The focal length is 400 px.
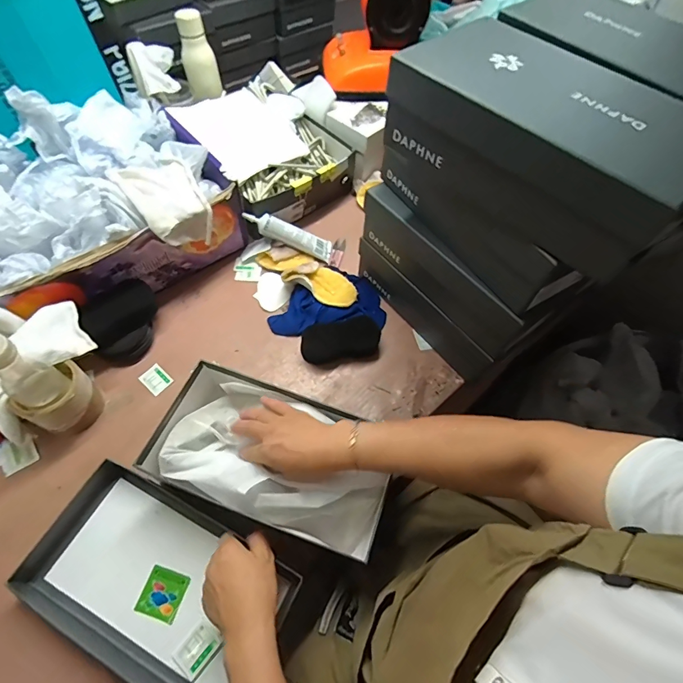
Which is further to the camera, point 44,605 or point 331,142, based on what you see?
point 331,142

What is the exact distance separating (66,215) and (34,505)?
399 millimetres

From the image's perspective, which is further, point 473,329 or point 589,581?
point 473,329

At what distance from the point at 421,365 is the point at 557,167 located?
37.3 cm

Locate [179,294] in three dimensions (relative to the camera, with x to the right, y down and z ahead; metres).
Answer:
(-0.295, -0.085, 0.724)

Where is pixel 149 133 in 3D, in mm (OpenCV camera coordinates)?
(-345, -374, 716)

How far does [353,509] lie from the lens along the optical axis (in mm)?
502

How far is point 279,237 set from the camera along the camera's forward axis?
28.41 inches

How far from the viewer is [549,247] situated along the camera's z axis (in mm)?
392

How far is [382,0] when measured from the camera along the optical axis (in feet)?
2.336

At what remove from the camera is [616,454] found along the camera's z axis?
307mm

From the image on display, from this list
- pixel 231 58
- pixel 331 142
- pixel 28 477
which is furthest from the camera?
pixel 231 58

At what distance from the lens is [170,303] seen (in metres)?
0.710

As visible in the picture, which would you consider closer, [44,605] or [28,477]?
[44,605]

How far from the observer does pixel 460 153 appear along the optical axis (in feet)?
1.329

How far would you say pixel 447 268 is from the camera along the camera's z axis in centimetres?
53.2

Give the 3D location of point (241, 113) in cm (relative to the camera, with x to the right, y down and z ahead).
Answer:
(-21.4, -48.5, 85.0)

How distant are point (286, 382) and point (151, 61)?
0.695 m

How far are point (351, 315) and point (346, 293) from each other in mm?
40

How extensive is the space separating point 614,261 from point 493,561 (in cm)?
28.5

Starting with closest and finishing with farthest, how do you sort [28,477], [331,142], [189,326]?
[28,477] → [189,326] → [331,142]

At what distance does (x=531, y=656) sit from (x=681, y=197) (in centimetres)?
53.7

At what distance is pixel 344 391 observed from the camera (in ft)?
2.063
